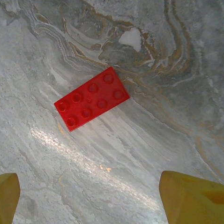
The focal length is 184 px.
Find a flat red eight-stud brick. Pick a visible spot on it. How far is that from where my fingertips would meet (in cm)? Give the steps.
Where the fingertips would meet: at (89, 181), depth ~ 9.3 cm
Flat red eight-stud brick: at (91, 98), depth ~ 16.2 cm
Forward = object depth - fingertip depth = 16.2 - 9.3 = 6.9 cm
Right of the fingertips ~ 0.3 cm
Down from the fingertips ~ -4.7 cm
Distance = sqrt(forward**2 + right**2 + down**2) = sqrt(6.9**2 + 0.3**2 + (-4.7)**2) = 8.4 cm
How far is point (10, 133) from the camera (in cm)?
21.2
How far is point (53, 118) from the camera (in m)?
0.195
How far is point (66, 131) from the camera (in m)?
0.193
